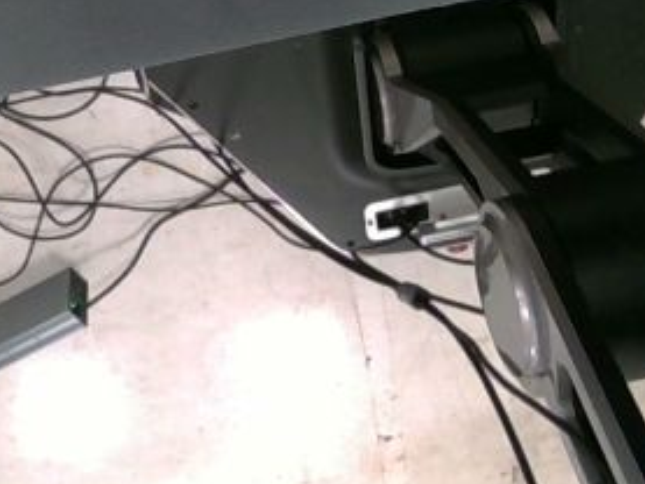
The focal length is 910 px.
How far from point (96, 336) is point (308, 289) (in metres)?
0.33

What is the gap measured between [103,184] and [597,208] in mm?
800

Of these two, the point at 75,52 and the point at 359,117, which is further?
the point at 359,117

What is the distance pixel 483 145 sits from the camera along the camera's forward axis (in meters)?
0.64

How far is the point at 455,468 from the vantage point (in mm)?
1700

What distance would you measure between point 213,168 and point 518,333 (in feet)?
2.36

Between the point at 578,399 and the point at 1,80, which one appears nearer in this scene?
the point at 1,80

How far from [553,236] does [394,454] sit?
3.889ft

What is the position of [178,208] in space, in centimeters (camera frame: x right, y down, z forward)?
(-19.8, -4.6, 122.4)

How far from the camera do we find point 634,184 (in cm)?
54.3

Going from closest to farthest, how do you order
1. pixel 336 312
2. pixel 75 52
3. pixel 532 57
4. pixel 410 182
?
pixel 75 52 → pixel 532 57 → pixel 410 182 → pixel 336 312

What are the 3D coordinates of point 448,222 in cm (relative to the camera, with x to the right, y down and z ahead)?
(12.0, -2.1, 92.7)

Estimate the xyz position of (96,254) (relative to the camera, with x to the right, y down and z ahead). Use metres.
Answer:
(-0.324, 0.019, 1.272)

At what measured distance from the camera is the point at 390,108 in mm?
860

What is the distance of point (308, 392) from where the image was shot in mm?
1502

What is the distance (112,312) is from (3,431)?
0.34m

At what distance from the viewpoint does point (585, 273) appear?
1.699 feet

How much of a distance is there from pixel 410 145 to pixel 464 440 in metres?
0.91

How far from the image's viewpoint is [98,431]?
1499 mm

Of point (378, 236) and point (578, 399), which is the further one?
point (378, 236)

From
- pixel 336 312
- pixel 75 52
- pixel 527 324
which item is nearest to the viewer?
pixel 75 52

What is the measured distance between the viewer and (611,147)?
2.212 feet

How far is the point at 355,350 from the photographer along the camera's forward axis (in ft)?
4.77
